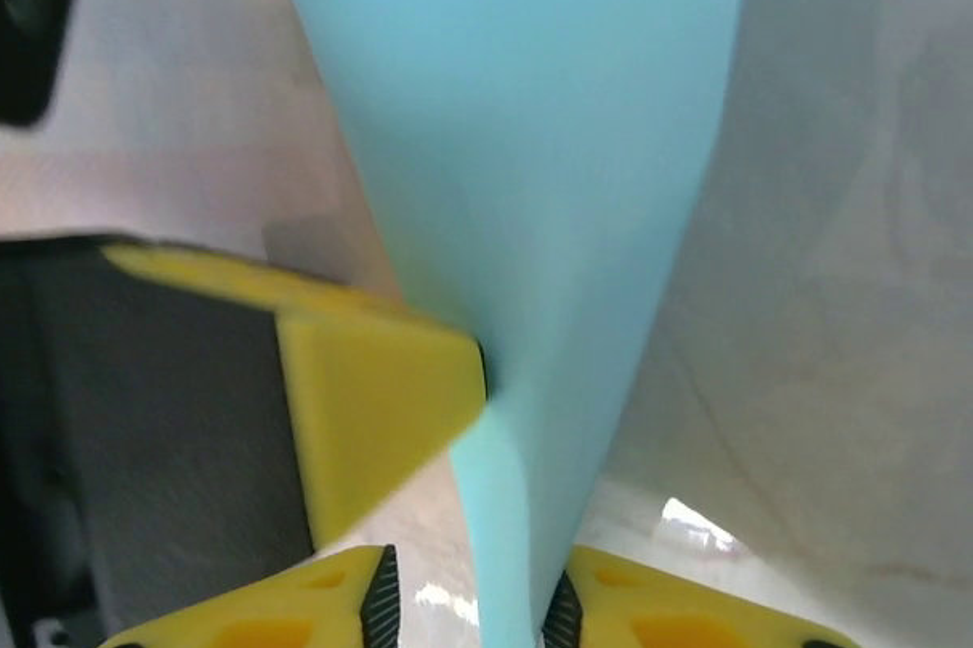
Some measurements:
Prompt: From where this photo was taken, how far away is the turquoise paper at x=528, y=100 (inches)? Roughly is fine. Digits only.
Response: 4

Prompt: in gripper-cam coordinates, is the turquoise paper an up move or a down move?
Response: up

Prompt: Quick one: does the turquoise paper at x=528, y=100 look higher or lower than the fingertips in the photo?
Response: higher

